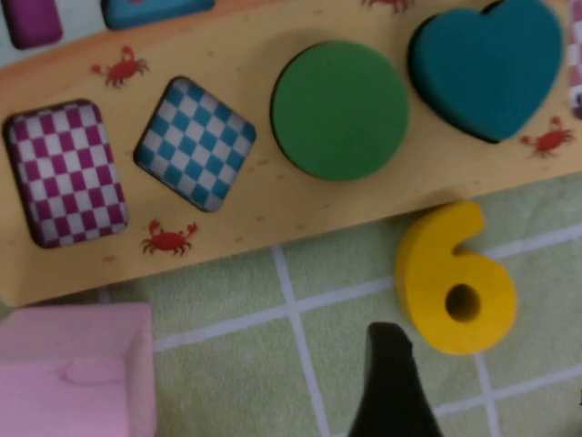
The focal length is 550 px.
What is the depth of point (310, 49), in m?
0.138
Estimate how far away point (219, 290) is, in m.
0.164
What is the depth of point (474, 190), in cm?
15.6
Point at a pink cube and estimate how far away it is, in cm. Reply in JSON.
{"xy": [74, 369], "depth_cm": 12.5}
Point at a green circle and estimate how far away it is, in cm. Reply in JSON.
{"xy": [338, 109], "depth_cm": 14.0}
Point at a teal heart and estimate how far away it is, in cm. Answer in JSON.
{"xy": [486, 64], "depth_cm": 14.4}
